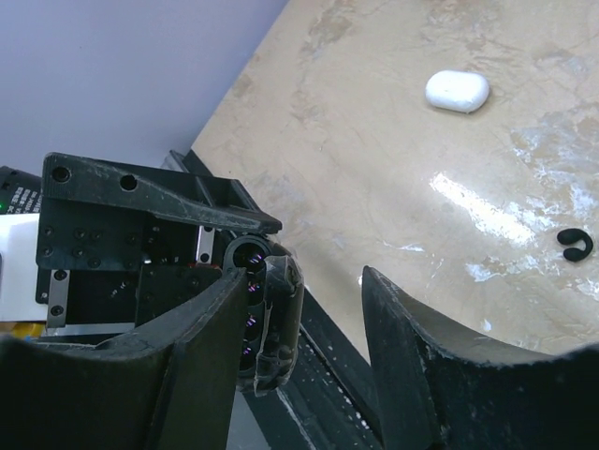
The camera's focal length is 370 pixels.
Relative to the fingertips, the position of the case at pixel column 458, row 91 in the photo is higher.
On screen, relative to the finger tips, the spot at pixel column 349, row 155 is higher.
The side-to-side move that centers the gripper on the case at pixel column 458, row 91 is 15.5 centimeters to the right.
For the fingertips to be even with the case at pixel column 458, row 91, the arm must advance 26.7 centimeters.
